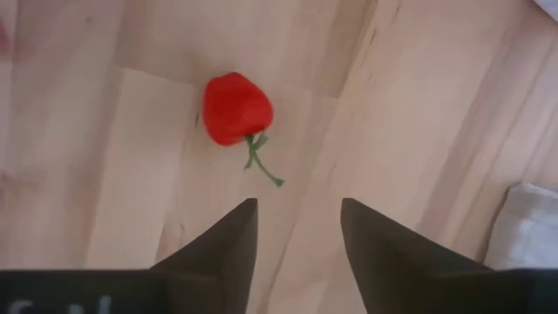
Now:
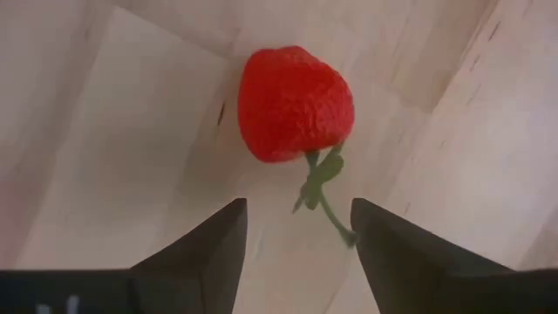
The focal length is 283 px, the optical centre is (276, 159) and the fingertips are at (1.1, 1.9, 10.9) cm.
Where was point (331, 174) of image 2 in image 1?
[259, 145]
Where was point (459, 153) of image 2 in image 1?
[365, 122]
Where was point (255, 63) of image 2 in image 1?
[210, 85]
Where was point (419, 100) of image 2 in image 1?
[328, 90]
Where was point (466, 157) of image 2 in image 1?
[370, 124]
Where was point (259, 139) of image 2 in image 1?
[217, 132]
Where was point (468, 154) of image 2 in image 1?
[371, 122]
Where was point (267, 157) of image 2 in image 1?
[224, 143]
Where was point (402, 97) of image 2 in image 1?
[314, 90]
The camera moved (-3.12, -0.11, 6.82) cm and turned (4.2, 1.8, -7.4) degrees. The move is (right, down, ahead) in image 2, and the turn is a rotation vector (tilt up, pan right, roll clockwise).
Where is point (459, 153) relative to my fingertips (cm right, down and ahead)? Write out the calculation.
In image 1: (365, 122)
Lens distortion: small
Corrected for the turn = (365, 122) rotated by (-4.2, -1.8, 7.4) degrees = (358, 154)
Disparity in x = 358 - 459 = -101 px
Pixels from centre = 358 - 276 = 82 px
Depth = (focal length × move right - pixels from centre × move ahead) / disparity = (283 × (-3.12) - 82 × 6.82) / (-101) = (-882.96 - 559.24) / (-101) = -1442.2 / (-101) = 14.3 cm
Right of the camera ≈ 9.4 cm
Down from the camera ≈ -0.3 cm
Offset = (right, down, depth) - fingertips = (9.4, -0.3, 14.3) - (1.1, 1.9, 10.9) = (8.3, -2.2, 3.4) cm
Between the fingers? no
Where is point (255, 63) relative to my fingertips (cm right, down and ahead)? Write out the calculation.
In image 1: (210, 85)
Lens distortion: small
Corrected for the turn = (210, 85) rotated by (-4.2, -1.8, 7.4) degrees = (210, 98)
Disparity in x = 210 - 255 = -45 px
Pixels from centre = 210 - 276 = -66 px
Depth = (focal length × move right - pixels from centre × move ahead) / disparity = (283 × (-3.12) - (-66) × 6.82) / (-45) = (-882.96 - (-450.12)) / (-45) = -432.84 / (-45) = 9.6 cm
Right of the camera = (x - centre x) × depth / focal length = (255 - 276) × 9.6 / 283 = -0.7 cm
Down from the camera = (y - centre y) × depth / focal length = (63 - 159) × 9.6 / 283 = -3.3 cm
Offset = (right, down, depth) - fingertips = (-0.7, -3.3, 9.6) - (1.1, 1.9, 10.9) = (-1.8, -5.2, -1.3) cm
Between the fingers? no
